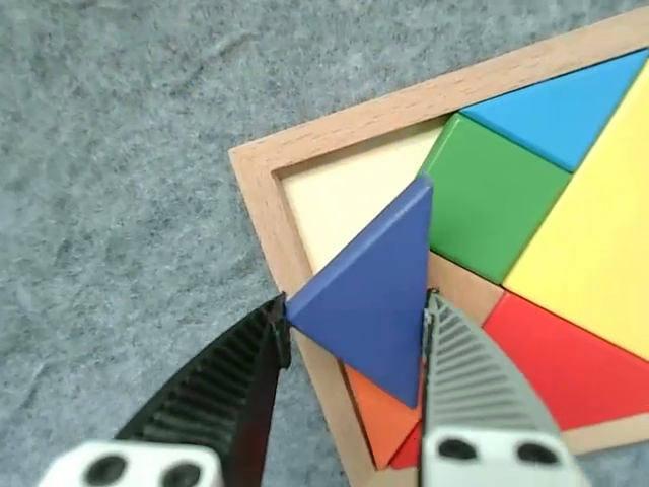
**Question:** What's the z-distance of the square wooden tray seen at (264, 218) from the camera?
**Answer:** The camera is 0.132 meters from the square wooden tray seen at (264, 218).

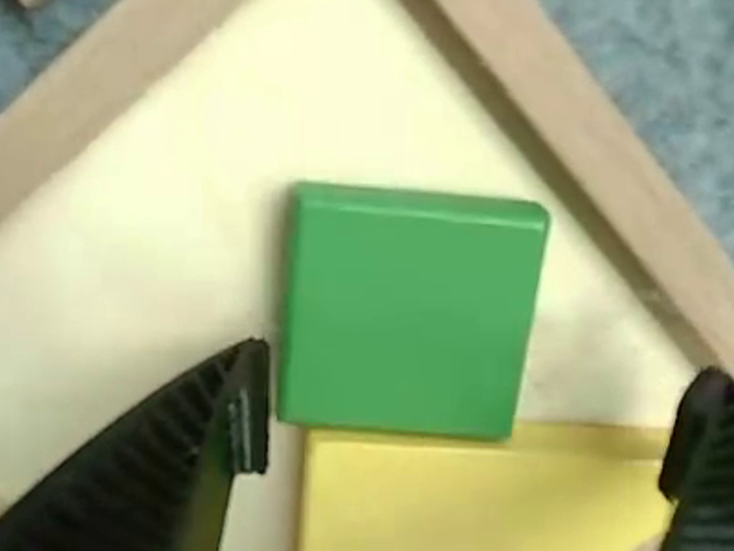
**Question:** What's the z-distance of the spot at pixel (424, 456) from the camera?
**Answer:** The camera is 0.126 meters from the spot at pixel (424, 456).

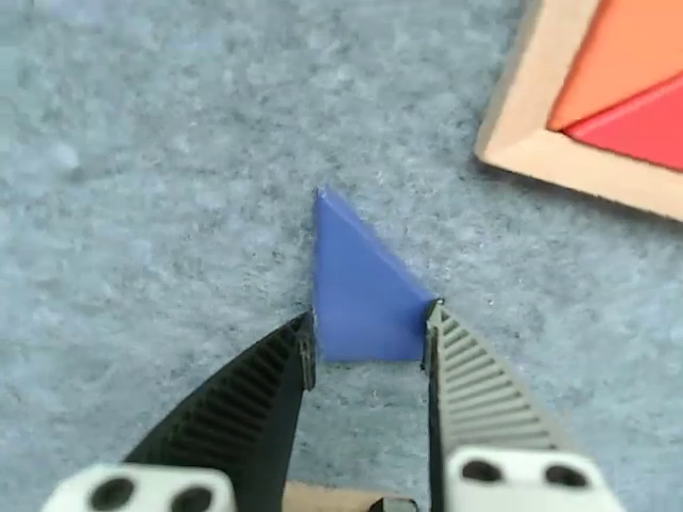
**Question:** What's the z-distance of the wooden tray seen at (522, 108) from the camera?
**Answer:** The camera is 0.097 meters from the wooden tray seen at (522, 108).

